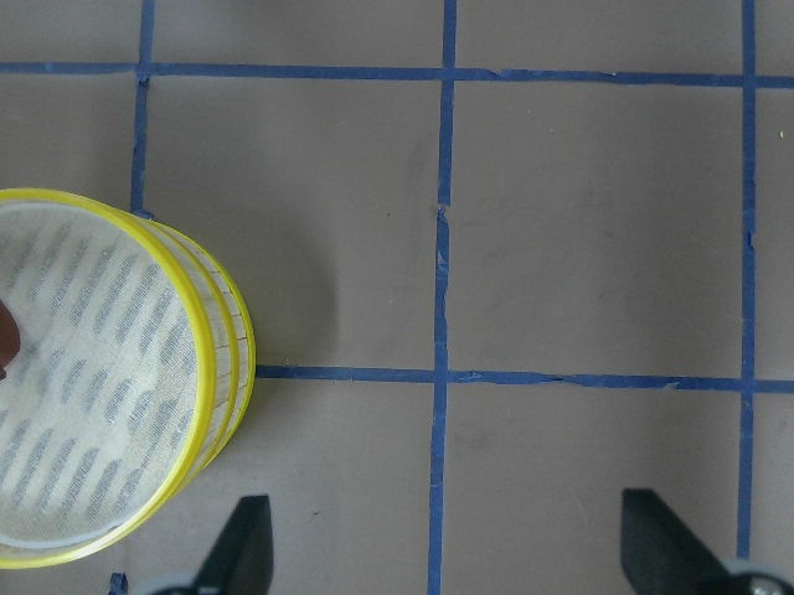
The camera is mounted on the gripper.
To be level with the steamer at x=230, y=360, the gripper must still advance twenty-two centimetres.
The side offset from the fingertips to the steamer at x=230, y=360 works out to twelve centimetres to the left.
